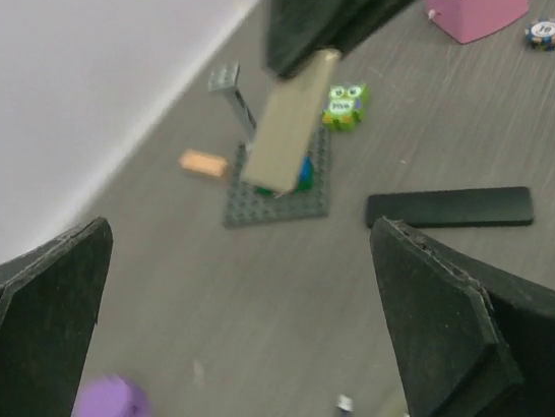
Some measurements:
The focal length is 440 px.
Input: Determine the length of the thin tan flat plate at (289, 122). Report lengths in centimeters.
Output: 5.5
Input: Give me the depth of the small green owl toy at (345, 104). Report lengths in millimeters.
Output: 554
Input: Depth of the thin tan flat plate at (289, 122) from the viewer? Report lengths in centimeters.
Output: 16.5
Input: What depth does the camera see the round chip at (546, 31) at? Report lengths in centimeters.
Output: 50.3
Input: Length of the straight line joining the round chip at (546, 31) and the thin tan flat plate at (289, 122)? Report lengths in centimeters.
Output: 49.0
